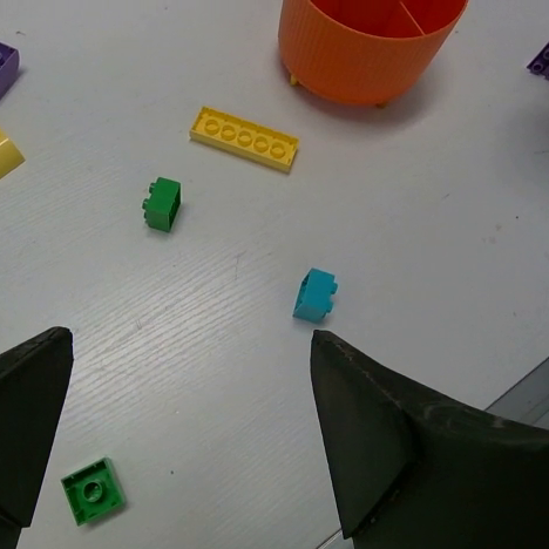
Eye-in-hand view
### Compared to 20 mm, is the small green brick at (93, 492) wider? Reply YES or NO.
YES

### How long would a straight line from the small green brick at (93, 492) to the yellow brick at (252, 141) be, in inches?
12.5 in

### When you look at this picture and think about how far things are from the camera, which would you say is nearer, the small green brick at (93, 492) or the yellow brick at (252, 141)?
The small green brick

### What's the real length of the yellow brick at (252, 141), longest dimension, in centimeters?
9.6 cm

